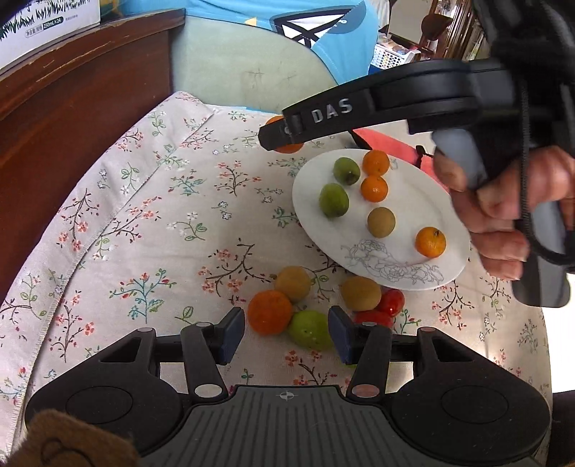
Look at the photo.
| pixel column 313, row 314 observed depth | 17 cm |
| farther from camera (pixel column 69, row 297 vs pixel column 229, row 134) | pixel column 229, row 134 |
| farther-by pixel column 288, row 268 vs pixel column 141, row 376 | 14 cm |
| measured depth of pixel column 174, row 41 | 30 cm |
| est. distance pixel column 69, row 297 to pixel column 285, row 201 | 23 cm |
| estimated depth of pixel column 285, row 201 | 27 cm |
